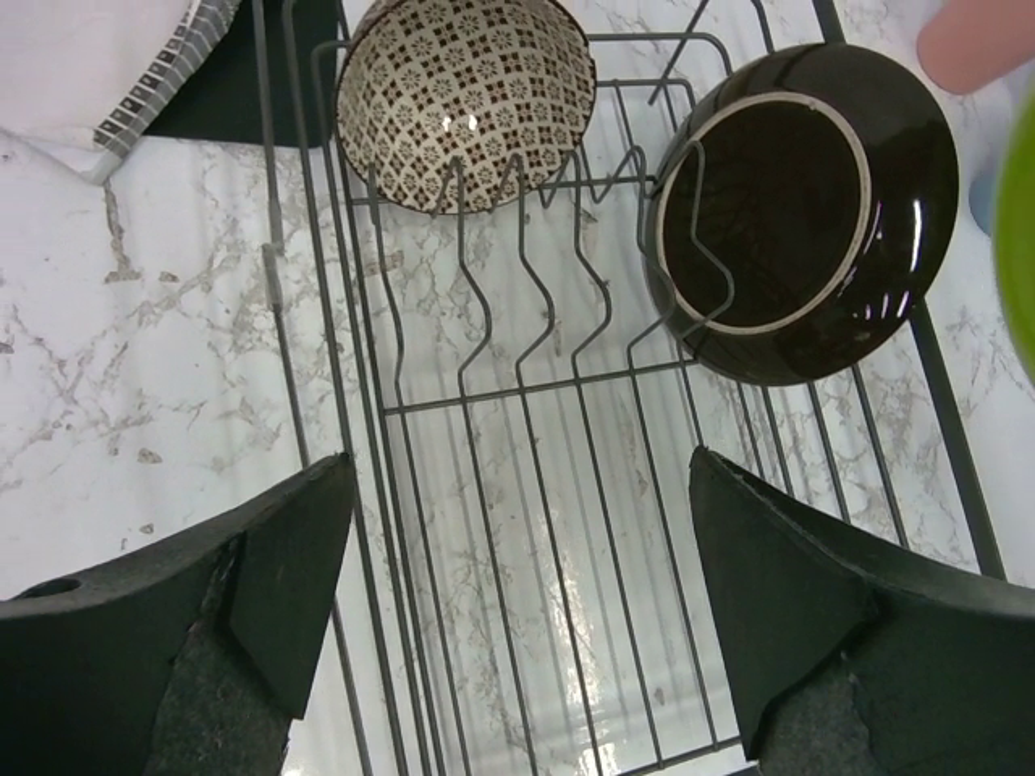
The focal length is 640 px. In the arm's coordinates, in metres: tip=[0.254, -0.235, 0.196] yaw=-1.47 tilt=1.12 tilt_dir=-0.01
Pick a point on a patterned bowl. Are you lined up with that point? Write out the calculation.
Patterned bowl: pixel (469, 57)
Where the gripper would land if lowered straight down: (444, 508)
Error right in the picture ≈ -0.002 m
Error up in the picture ≈ 0.190 m
Picture right, in the arm's axes = (cos(yaw), sin(yaw)) = (cos(-1.47), sin(-1.47)) = (0.101, -0.995)
Picture up, in the arm's axes = (-sin(yaw), cos(yaw)) = (0.995, 0.101)
Move = error right * picture right + error up * picture up = -0.002 * (0.101, -0.995) + 0.190 * (0.995, 0.101) = (0.189, 0.021) m
New position = tip + move = (0.254, -0.235) + (0.189, 0.021) = (0.443, -0.214) m
Length of the move = sqrt(0.189^2 + 0.021^2) = 0.190 m
Lined up (within 0.02 m)? 0.190 >= 0.02, so no
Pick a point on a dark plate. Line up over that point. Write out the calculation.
Dark plate: pixel (832, 185)
Where the gripper would land if lowered straight down: (444, 508)
Error right in the picture ≈ 0.148 m
Error up in the picture ≈ 0.128 m
Picture right, in the arm's axes = (cos(yaw), sin(yaw)) = (cos(-1.47), sin(-1.47)) = (0.101, -0.995)
Picture up, in the arm's axes = (-sin(yaw), cos(yaw)) = (0.995, 0.101)
Move = error right * picture right + error up * picture up = 0.148 * (0.101, -0.995) + 0.128 * (0.995, 0.101) = (0.142, -0.134) m
New position = tip + move = (0.254, -0.235) + (0.142, -0.134) = (0.396, -0.369) m
Length of the move = sqrt(0.142^2 + (-0.134)^2) = 0.195 m
Lined up already (within 0.02 m)? 0.195 >= 0.02, so no
